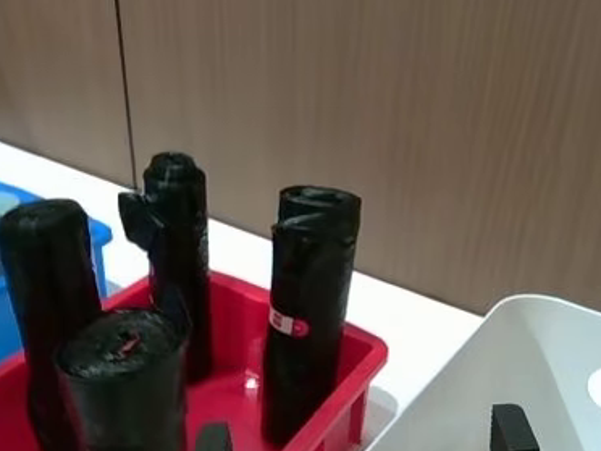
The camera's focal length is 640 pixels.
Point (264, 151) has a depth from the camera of 60.9 centimeters.
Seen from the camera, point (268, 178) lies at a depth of 61.9 centimeters.
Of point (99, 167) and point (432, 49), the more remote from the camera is point (99, 167).
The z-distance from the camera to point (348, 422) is 39.6 centimeters.
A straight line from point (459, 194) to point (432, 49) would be 11.8 centimeters long.
